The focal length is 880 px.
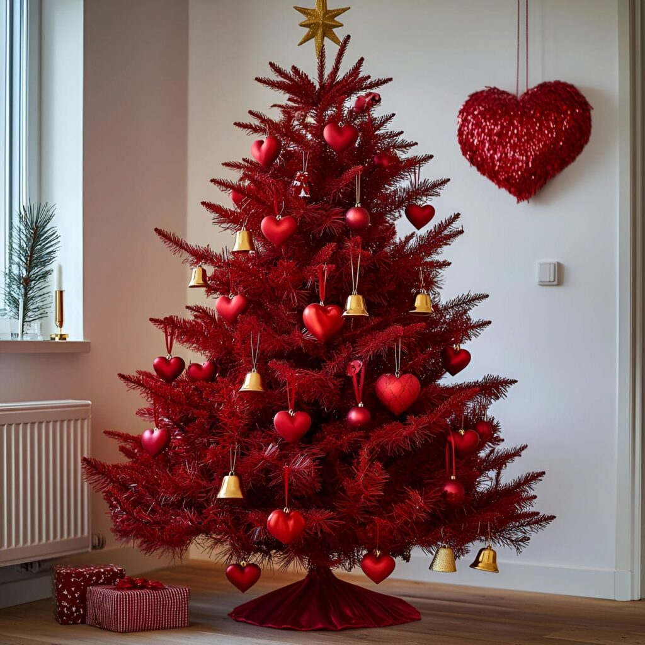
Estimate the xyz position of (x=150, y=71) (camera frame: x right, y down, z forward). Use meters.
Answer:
(-0.67, -0.98, 3.45)

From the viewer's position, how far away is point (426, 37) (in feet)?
10.7

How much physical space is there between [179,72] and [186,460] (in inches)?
75.6

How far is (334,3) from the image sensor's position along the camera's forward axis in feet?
11.3

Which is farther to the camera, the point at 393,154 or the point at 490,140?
the point at 490,140

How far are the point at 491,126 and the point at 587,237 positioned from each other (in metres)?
0.50

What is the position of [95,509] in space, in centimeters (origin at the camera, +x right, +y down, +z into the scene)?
(-80, 66, 310)

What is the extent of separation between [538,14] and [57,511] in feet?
7.62

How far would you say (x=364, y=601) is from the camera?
2.50m

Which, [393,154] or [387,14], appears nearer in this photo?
[393,154]

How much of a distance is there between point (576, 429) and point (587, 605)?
567 millimetres

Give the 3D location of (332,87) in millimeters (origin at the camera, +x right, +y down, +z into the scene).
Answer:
(28, -640, 2398)

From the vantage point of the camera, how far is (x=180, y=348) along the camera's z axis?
3.60 m

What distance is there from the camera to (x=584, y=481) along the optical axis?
2.95m

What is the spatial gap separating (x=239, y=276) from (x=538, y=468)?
136 cm

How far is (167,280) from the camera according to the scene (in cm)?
349

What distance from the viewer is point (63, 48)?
316 centimetres

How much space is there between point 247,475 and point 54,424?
0.88 m

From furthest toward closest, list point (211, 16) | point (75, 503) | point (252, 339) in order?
point (211, 16)
point (75, 503)
point (252, 339)

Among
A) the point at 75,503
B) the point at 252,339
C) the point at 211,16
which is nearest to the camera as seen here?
the point at 252,339

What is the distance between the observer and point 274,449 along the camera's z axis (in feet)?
7.13

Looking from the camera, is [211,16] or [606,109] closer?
[606,109]

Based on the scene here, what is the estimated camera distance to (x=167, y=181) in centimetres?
353
